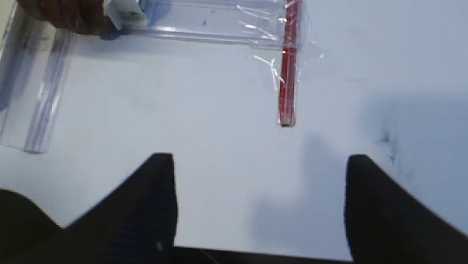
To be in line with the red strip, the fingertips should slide 2.1 centimetres right.
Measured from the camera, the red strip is 30.1 centimetres away.
